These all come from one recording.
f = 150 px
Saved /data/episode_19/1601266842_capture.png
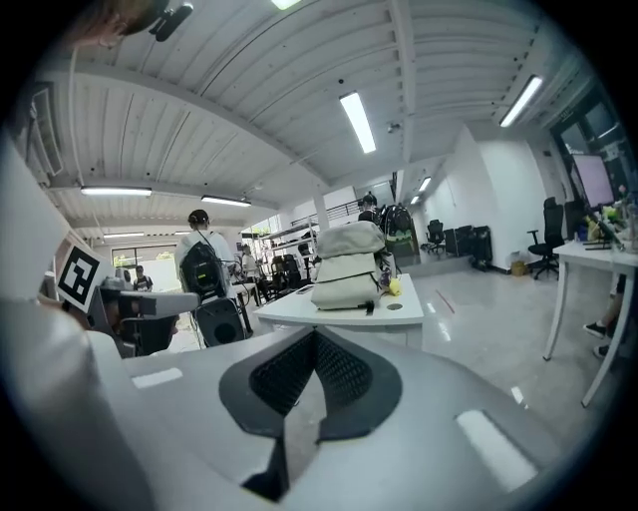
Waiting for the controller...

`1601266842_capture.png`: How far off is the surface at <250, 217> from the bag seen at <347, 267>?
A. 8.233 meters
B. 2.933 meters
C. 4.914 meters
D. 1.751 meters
C
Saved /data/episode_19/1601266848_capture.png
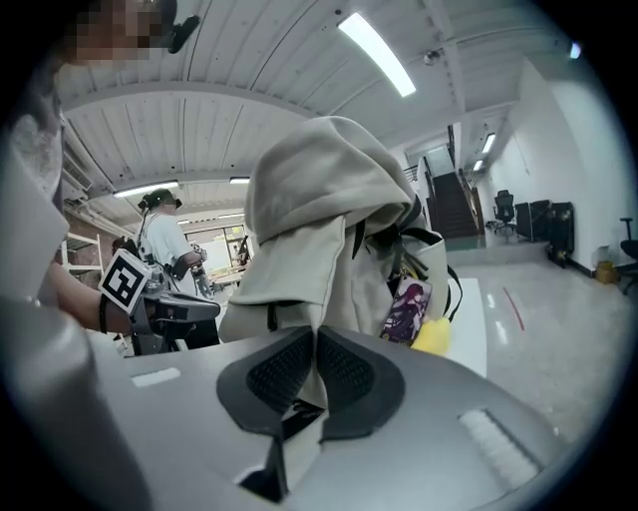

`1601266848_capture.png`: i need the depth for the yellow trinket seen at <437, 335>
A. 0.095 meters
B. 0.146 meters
B
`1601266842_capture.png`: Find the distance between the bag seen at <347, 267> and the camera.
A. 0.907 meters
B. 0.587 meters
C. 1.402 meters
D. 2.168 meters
B
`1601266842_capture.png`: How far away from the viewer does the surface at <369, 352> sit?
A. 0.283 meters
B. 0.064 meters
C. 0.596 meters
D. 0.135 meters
B
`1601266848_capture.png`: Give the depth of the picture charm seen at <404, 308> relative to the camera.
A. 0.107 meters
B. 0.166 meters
B
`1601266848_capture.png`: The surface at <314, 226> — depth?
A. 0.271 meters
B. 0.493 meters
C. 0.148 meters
C
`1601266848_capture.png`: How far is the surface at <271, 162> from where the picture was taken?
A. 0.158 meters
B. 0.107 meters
A
